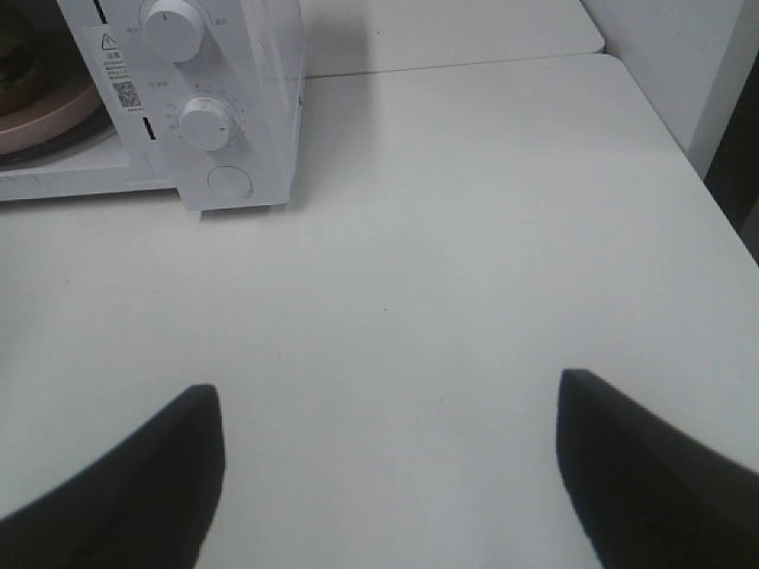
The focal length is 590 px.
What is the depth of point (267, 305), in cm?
45.9
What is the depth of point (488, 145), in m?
0.581
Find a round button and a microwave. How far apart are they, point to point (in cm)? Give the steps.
Round button: pixel (172, 26), depth ≈ 38.8 cm
Microwave: pixel (131, 95), depth ≈ 43.6 cm
Offset across the image ≈ 5.6 cm
Depth offset = 43.6 - 38.8 = 4.8 cm
Distance = √(offset across the image² + depth offset²) = √(5.6² + 4.8²) = 7.4 cm
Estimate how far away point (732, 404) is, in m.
0.379
